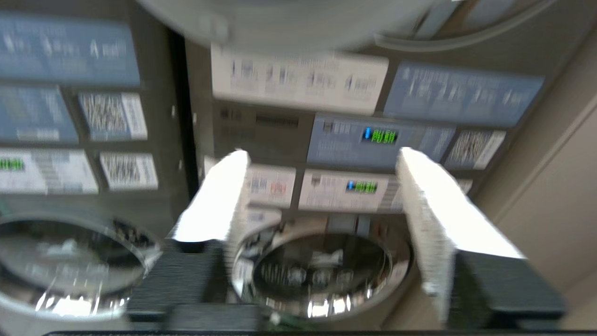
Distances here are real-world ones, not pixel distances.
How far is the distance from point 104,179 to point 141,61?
0.288 m

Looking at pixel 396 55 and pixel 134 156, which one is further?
pixel 134 156

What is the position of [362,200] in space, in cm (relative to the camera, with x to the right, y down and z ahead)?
(14.6, 7.4, 70.5)

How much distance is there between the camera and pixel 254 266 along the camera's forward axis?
86.7 cm

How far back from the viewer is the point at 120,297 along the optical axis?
0.948 metres

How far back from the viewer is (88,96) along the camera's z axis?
1.730 feet

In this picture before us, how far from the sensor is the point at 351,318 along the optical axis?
109.2 centimetres

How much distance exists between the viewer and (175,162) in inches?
26.29

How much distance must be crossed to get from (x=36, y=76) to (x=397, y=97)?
601mm

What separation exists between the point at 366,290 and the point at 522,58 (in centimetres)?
78.1

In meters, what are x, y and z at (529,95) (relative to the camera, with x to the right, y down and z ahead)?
(0.435, -0.137, 0.571)

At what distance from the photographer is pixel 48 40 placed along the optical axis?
461mm

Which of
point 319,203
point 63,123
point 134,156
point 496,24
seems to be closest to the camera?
point 496,24

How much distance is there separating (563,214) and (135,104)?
104.1 centimetres

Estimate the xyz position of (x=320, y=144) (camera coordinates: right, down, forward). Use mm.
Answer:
(42, -47, 595)

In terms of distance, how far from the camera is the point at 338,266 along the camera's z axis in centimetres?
91.3

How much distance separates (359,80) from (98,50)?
1.386ft

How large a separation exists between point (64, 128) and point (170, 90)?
0.204 meters

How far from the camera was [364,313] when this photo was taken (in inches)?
42.43

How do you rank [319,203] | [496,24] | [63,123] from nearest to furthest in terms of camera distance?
[496,24] < [63,123] < [319,203]

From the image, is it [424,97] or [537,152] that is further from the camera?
[537,152]

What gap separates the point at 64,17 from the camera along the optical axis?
44.6cm

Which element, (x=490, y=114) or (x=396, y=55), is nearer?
(x=396, y=55)
